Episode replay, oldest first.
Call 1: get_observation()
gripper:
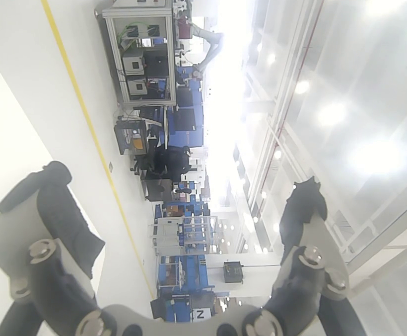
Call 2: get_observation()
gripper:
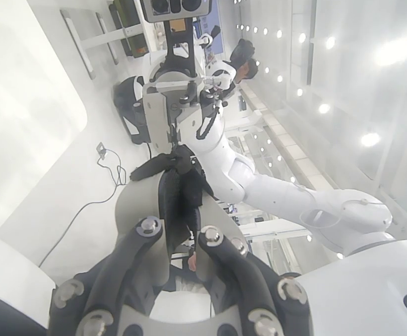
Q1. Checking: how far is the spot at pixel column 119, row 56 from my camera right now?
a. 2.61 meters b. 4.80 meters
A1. a.

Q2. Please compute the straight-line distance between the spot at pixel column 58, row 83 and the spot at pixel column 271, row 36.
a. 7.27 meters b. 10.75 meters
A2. a.

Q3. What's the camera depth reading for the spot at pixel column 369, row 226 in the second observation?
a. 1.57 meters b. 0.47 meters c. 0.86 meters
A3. b.

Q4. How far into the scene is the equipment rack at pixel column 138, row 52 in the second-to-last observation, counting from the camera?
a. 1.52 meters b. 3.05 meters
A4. b.

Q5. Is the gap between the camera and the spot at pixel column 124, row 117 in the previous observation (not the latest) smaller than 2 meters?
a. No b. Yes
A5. a.

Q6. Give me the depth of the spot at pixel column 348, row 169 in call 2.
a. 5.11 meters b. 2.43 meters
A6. a.

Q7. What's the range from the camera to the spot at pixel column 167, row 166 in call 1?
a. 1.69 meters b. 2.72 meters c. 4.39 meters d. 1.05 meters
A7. c.

